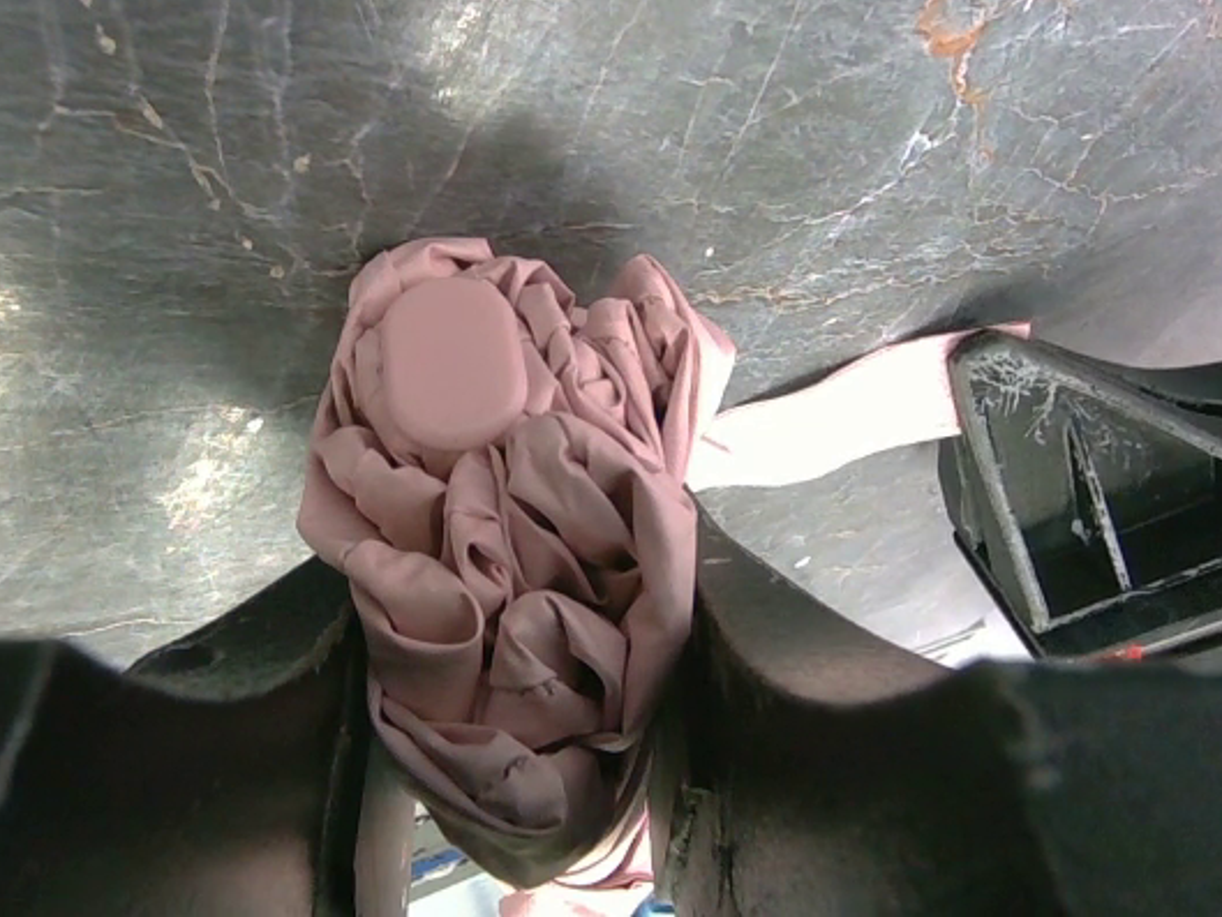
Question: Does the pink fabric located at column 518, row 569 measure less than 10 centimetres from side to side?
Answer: Yep

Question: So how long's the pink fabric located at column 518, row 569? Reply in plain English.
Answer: That's around 6.1 centimetres.

